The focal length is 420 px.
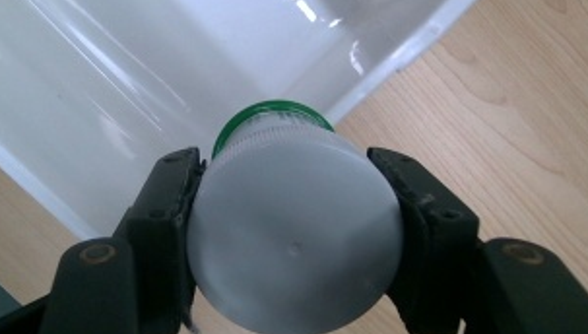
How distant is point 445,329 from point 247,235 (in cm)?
4.0

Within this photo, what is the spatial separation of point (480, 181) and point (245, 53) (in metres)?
0.18

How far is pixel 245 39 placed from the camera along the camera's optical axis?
0.844 feet

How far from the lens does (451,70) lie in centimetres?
27.4

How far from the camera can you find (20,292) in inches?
11.52

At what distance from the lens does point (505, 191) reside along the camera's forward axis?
29.7cm

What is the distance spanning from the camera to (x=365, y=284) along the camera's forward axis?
83mm

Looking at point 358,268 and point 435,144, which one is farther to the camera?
point 435,144

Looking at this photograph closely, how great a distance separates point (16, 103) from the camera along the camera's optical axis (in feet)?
0.56

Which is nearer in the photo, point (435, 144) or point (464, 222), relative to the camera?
point (464, 222)

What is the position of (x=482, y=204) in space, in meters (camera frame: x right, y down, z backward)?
(0.125, 0.025, -0.298)

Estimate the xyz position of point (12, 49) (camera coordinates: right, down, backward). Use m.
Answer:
(-0.146, -0.061, -0.203)

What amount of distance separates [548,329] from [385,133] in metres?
0.23

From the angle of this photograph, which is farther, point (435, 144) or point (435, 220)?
point (435, 144)

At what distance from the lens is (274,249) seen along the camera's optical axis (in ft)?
0.26

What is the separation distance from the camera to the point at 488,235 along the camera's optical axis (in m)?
0.30

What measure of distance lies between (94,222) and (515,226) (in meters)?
0.27

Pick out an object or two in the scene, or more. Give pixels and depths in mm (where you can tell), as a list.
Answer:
- grey bottle (295, 237): 80 mm
- green cap (270, 109)
